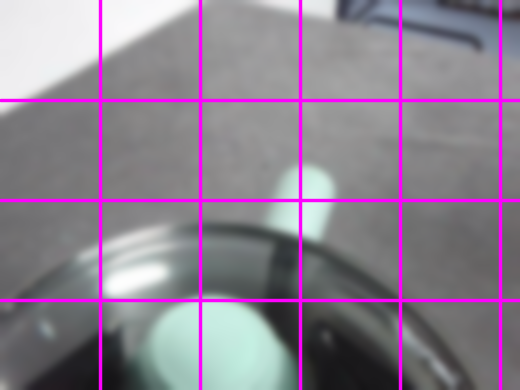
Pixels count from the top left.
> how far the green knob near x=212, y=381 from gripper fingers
2.4 cm
